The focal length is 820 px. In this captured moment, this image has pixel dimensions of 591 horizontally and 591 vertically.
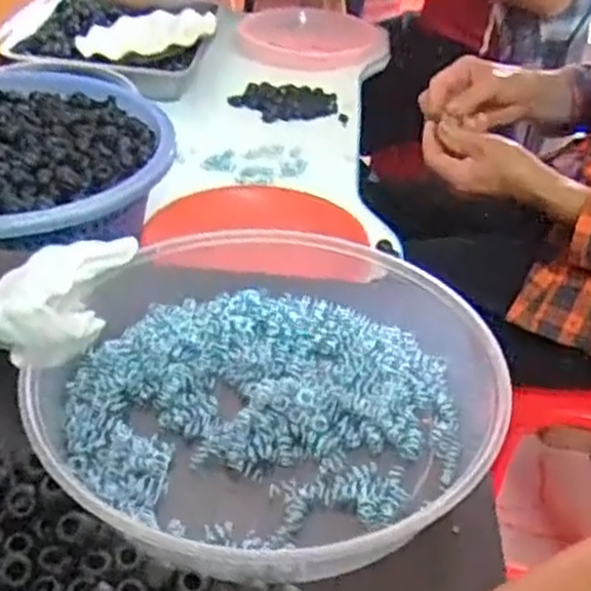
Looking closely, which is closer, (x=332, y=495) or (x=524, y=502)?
(x=332, y=495)

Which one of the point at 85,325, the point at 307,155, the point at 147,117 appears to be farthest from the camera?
the point at 307,155

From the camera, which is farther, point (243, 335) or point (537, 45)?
point (537, 45)

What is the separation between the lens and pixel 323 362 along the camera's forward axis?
1.451 ft

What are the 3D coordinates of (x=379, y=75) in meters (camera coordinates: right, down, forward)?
(0.125, -0.328, 1.209)

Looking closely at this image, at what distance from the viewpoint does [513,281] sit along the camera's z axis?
92.1 centimetres

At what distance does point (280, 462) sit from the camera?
0.388 meters

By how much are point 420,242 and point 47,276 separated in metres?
0.585

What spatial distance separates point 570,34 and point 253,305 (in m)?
1.127

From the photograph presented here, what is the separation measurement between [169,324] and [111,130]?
0.298 m

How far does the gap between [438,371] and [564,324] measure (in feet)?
1.369

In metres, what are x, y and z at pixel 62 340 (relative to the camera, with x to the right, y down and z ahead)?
(-0.120, 0.023, 0.417)

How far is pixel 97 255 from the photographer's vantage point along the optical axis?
42.2cm

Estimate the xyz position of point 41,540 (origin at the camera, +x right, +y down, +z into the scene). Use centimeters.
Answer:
(-10.4, 10.0, 33.5)

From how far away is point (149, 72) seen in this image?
3.211ft

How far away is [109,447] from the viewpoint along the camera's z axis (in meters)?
0.385

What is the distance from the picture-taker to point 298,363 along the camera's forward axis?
0.443 m

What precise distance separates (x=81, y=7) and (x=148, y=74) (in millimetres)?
306

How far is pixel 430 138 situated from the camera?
856 millimetres

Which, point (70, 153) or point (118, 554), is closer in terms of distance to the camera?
point (118, 554)

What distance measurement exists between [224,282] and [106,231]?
0.129 m

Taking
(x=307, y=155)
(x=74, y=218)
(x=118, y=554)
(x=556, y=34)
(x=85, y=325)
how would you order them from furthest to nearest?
(x=556, y=34), (x=307, y=155), (x=74, y=218), (x=85, y=325), (x=118, y=554)

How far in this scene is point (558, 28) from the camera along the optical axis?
4.489 ft
